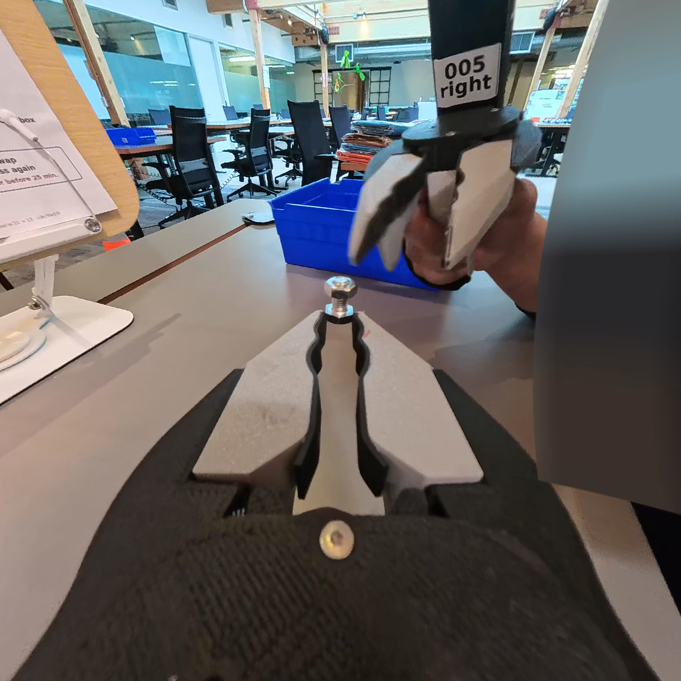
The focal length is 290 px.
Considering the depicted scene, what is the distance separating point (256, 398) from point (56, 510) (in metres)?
0.22

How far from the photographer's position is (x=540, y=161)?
4.80 metres

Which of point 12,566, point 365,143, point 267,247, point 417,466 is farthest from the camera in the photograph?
point 365,143

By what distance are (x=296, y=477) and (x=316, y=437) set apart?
0.037 ft

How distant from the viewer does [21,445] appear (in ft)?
0.76

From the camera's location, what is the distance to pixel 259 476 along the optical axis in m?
0.06

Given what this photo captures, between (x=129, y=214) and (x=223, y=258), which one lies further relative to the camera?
(x=223, y=258)

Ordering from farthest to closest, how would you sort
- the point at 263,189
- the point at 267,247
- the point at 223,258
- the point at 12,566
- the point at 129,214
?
the point at 263,189 > the point at 267,247 > the point at 223,258 > the point at 129,214 > the point at 12,566

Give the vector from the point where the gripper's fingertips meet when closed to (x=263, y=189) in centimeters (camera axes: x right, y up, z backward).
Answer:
(-106.0, 204.6, -375.8)

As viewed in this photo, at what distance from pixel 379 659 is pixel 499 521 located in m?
0.03

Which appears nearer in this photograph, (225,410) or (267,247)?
(225,410)

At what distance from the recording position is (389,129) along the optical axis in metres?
1.45

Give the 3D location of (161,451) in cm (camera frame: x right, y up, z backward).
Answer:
(-4.3, -2.7, -6.8)

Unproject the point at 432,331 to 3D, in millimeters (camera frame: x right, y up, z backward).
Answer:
(112, 11, -348)

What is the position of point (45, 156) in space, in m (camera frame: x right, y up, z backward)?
(-0.264, 0.164, -0.255)

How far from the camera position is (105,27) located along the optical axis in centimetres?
488.9

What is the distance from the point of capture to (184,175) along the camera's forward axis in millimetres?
2573

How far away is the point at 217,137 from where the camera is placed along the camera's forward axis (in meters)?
3.09

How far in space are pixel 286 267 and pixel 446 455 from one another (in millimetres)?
465

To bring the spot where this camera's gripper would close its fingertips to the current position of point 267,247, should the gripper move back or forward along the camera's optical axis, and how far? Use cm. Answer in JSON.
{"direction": "forward", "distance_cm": 41.4}

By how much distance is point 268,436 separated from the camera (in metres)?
0.07

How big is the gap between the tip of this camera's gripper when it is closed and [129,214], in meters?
0.32

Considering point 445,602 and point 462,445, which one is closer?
point 445,602

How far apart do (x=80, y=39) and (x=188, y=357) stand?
6.37m

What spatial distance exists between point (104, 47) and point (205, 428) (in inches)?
320.76

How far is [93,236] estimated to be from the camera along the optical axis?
0.29 meters

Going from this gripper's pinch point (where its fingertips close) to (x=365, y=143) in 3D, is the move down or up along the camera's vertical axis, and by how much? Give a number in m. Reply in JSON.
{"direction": "up", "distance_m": 1.069}
